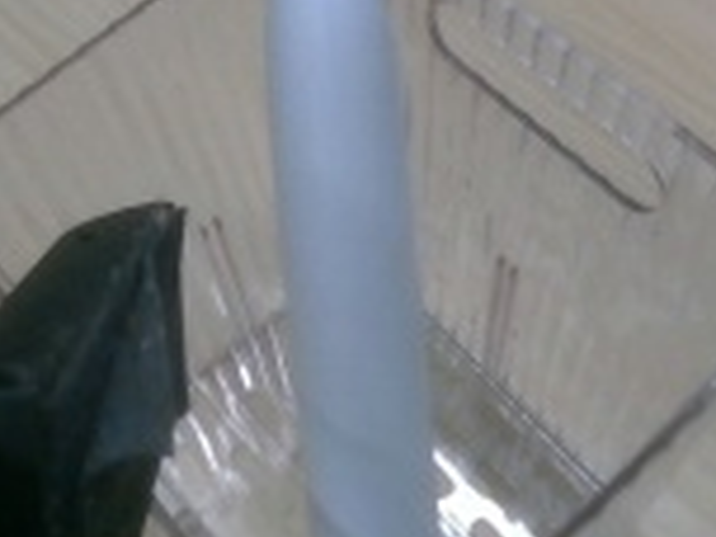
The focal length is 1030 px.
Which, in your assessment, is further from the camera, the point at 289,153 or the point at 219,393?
the point at 219,393

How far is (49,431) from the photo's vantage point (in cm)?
6.8

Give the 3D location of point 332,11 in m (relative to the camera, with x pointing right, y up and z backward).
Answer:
(-0.004, 0.040, -0.159)

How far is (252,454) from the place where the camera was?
0.812 feet

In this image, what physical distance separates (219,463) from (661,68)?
17.3 centimetres

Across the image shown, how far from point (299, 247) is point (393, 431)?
0.117 ft

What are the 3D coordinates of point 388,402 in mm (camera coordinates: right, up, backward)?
(5, -22, -175)

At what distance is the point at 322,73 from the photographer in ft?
0.526

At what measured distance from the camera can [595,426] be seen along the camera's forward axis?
222 mm

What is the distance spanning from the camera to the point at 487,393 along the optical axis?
0.820 ft

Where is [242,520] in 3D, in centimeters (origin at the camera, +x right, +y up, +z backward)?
(-2.6, -5.7, -24.0)

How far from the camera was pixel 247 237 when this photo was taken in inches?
9.01

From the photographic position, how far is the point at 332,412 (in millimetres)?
175

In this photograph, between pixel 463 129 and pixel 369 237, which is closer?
pixel 369 237

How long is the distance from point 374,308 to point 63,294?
92 millimetres

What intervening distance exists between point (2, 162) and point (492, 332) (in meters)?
0.115

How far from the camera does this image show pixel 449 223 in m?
0.218

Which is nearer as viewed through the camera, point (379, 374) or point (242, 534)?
point (379, 374)

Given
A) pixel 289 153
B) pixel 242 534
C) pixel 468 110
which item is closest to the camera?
pixel 289 153

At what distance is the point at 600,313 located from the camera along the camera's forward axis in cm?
19.1

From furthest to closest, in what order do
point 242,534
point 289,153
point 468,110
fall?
point 242,534
point 468,110
point 289,153
